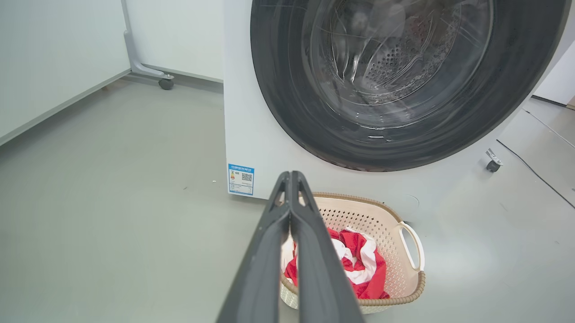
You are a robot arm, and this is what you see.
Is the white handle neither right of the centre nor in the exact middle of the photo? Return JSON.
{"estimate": "no"}
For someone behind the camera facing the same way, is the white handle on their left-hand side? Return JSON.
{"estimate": "no"}
